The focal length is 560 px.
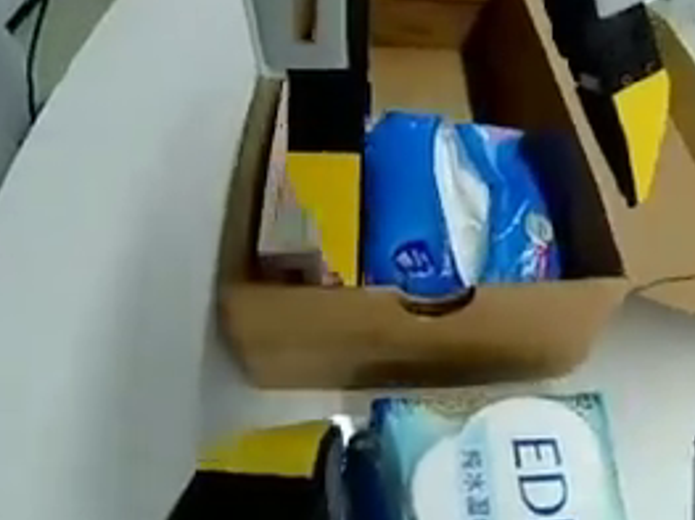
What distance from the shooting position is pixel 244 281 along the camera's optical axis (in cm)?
21.8

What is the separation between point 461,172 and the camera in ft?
0.91

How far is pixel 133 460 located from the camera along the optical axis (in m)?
0.24

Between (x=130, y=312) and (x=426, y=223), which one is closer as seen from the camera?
(x=426, y=223)

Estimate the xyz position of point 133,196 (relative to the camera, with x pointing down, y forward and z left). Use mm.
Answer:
(-34, 335, 138)

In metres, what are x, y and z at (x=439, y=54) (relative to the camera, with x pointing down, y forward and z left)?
(-0.166, 0.423, -0.070)

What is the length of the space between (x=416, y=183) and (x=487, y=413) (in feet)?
0.39

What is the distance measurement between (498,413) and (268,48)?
14.6 centimetres

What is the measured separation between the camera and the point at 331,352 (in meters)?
0.23

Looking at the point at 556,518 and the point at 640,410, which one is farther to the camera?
the point at 640,410

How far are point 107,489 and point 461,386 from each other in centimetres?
18.2

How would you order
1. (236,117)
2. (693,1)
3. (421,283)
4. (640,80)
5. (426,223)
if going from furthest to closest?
(693,1) → (236,117) → (426,223) → (421,283) → (640,80)

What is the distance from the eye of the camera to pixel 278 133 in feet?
0.90

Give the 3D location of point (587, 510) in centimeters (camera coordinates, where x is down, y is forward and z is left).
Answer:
(9.2, 17.0, -7.7)

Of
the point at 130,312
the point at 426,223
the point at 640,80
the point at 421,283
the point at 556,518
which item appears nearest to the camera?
the point at 640,80

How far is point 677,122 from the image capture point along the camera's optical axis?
354 millimetres

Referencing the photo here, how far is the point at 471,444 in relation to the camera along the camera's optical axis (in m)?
0.19

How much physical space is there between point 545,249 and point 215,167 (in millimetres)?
213

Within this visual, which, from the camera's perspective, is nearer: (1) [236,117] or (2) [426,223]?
(2) [426,223]

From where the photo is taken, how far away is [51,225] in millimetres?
320

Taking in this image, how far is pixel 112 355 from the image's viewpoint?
10.80 inches

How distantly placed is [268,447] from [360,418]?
6.45 inches

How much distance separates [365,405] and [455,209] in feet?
0.34
